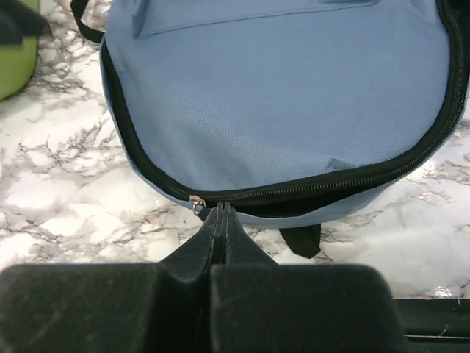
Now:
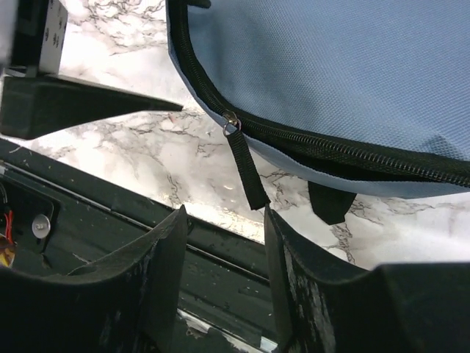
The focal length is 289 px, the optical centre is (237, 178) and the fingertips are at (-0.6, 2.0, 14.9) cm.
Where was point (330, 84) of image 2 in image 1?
[253, 151]
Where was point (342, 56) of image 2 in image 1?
[253, 130]
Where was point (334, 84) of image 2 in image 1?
[255, 150]
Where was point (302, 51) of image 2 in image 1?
[227, 137]
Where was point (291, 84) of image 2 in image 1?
[228, 160]
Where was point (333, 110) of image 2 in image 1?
[262, 167]
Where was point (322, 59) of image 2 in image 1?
[240, 136]
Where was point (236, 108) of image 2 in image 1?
[197, 191]
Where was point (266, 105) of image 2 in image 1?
[217, 180]
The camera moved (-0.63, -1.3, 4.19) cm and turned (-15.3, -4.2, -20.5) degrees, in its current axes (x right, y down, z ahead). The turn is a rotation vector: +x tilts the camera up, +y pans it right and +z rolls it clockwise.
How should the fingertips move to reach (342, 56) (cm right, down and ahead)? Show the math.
Same point in image 1: (253, 130)
Lens distortion: small
Without the rotation = (253, 130) rotated by (15.3, 4.2, 20.5) degrees = (308, 60)
Disparity in x = 308 - 342 = -34 px
Pixels from centre = 308 - 237 = 71 px
Depth = (focal length * move right - pixels from centre * move ahead) / disparity = (289 * (-0.63) - 71 * 4.19) / (-34) = (-182.07 - 297.49) / (-34) = -479.56 / (-34) = 14.1 cm
Right of the camera = (x - centre x) * depth / focal length = (342 - 237) * 14.1 / 289 = 5.1 cm
Down from the camera = (y - centre y) * depth / focal length = (56 - 178) * 14.1 / 289 = -6.0 cm
Offset = (right, down, depth) - fingertips = (5.1, -6.0, 14.1) - (-0.6, 2.0, 14.9) = (5.7, -8.0, -0.8) cm
Is that point where the fingertips would close? no
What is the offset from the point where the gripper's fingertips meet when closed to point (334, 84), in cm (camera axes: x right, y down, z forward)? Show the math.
Same point in image 1: (255, 150)
Lens distortion: small
Without the rotation = (255, 150) rotated by (15.3, 4.2, 20.5) degrees = (301, 82)
Disparity in x = 301 - 334 = -33 px
Pixels from centre = 301 - 237 = 64 px
Depth = (focal length * move right - pixels from centre * move ahead) / disparity = (289 * (-0.63) - 64 * 4.19) / (-33) = (-182.07 - 268.16) / (-33) = -450.23 / (-33) = 13.6 cm
Right of the camera = (x - centre x) * depth / focal length = (334 - 237) * 13.6 / 289 = 4.6 cm
Down from the camera = (y - centre y) * depth / focal length = (84 - 178) * 13.6 / 289 = -4.4 cm
Offset = (right, down, depth) - fingertips = (4.6, -4.4, 13.6) - (-0.6, 2.0, 14.9) = (5.2, -6.4, -1.3) cm
Is that point where the fingertips would close? no
